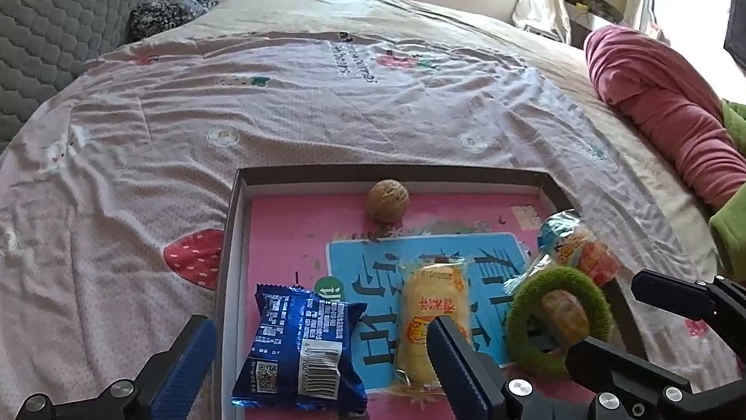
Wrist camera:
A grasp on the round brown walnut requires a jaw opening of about 3.3 cm.
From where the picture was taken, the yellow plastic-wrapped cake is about 19.4 cm away.
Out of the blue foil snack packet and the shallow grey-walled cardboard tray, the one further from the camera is the shallow grey-walled cardboard tray.
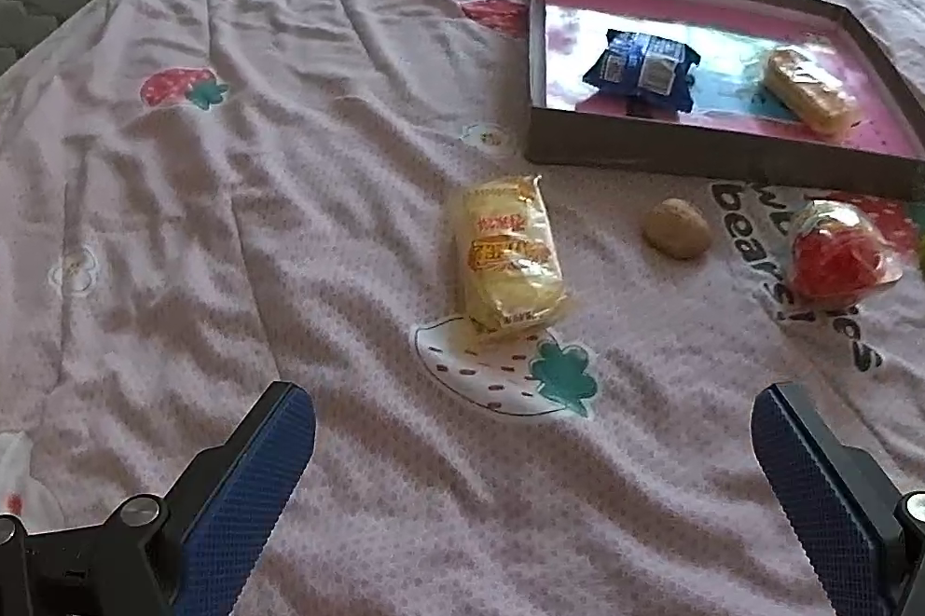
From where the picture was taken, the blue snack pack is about 36.0 cm away.
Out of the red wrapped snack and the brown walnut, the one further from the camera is the brown walnut.
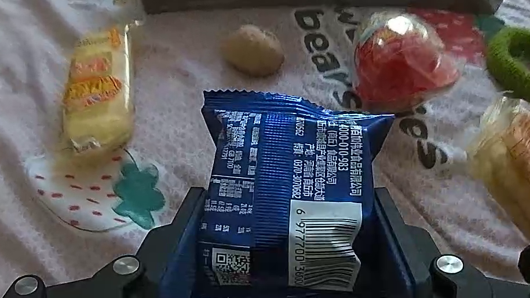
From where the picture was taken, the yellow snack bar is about 16.4 cm away.
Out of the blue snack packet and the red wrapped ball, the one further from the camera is the red wrapped ball.
